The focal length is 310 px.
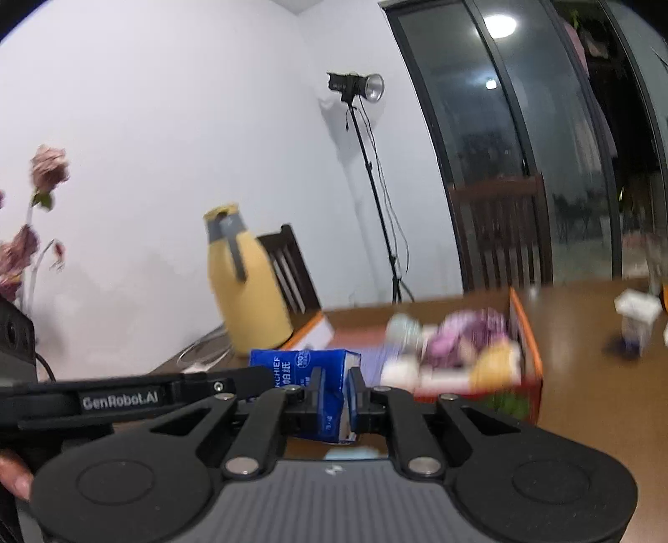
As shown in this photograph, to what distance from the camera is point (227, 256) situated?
1.888 feet

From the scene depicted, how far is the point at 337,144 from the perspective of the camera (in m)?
1.829

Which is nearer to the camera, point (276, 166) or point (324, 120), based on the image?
point (276, 166)

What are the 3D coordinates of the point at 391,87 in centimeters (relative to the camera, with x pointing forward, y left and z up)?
(157.8, -35.6, 134.0)

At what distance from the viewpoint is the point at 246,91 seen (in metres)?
1.099

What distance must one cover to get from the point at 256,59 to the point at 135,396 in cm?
162.2

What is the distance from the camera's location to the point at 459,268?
1872mm

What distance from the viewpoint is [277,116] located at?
1.300 m

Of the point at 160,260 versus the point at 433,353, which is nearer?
the point at 433,353

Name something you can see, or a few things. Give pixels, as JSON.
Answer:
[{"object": "tissue pack", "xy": [305, 370]}, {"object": "small white carton", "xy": [637, 315]}]

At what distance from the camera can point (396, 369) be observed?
13.08 inches

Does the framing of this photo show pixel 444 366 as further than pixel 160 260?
No

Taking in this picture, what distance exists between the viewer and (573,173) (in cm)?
139.7

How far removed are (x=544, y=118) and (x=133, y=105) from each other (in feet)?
6.917

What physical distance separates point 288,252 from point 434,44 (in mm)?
1708

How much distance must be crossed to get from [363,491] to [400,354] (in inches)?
14.75

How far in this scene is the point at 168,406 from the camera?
0.196m

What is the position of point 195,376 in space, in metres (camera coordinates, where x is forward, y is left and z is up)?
(0.212, 0.105, -0.056)
